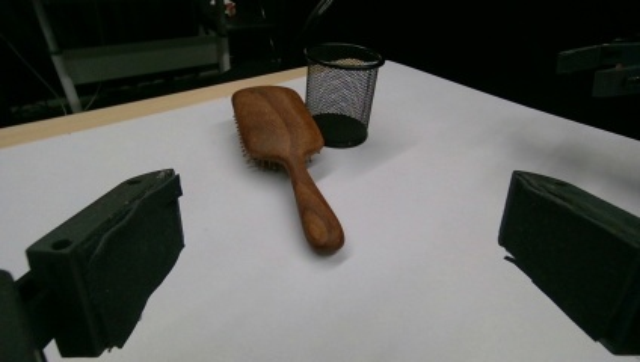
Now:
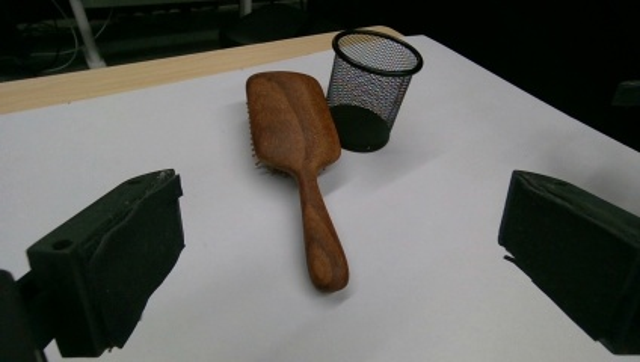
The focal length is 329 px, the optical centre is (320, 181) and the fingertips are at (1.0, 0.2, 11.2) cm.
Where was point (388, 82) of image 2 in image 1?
[357, 77]
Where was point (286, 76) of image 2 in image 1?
[266, 88]
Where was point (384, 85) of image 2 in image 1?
[354, 82]
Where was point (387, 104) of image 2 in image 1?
[359, 103]
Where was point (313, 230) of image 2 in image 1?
[305, 201]
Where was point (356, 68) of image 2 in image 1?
[329, 67]
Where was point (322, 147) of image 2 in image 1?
[305, 137]
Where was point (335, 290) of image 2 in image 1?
[333, 251]
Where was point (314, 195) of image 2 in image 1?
[303, 174]
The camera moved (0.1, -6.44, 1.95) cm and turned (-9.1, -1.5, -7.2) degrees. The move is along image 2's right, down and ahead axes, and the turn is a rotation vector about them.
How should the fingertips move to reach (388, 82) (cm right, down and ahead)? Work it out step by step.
Match in image 1: (357, 77)
Lens distortion: small
With the camera's turn undone = (357, 77) rotated by (9.1, 1.5, 7.2) degrees = (386, 22)
Parallax in y = 22 - 82 = -60 px
Pixels from centre = 22 - 181 = -159 px
Depth = (focal length * move down - pixels from centre * move ahead) / parallax = (329 * (-6.44) - (-159) * 1.95) / (-60) = (-2118.76 - (-310.05)) / (-60) = -1808.71 / (-60) = 30.1 cm
Right of the camera = (x - centre x) * depth / focal length = (388 - 320) * 30.1 / 329 = 6.2 cm
Down from the camera = (y - centre y) * depth / focal length = (82 - 181) * 30.1 / 329 = -9.1 cm
Offset = (right, down, depth) - fingertips = (6.2, -9.1, 30.1) - (1.0, 0.2, 11.2) = (5.2, -9.3, 18.9) cm
Between the fingers? no
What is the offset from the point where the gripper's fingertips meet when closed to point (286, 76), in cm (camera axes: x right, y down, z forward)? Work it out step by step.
Match in image 1: (266, 88)
Lens distortion: small
With the camera's turn undone = (266, 88) rotated by (9.1, 1.5, 7.2) degrees = (288, 23)
Parallax in y = 23 - 76 = -53 px
Pixels from centre = 23 - 181 = -158 px
Depth = (focal length * move down - pixels from centre * move ahead) / parallax = (329 * (-6.44) - (-158) * 1.95) / (-53) = (-2118.76 - (-308.1)) / (-53) = -1810.66 / (-53) = 34.2 cm
Right of the camera = (x - centre x) * depth / focal length = (286 - 320) * 34.2 / 329 = -3.5 cm
Down from the camera = (y - centre y) * depth / focal length = (76 - 181) * 34.2 / 329 = -10.9 cm
Offset = (right, down, depth) - fingertips = (-3.5, -10.9, 34.2) - (1.0, 0.2, 11.2) = (-4.5, -11.1, 23.0) cm
Between the fingers? no
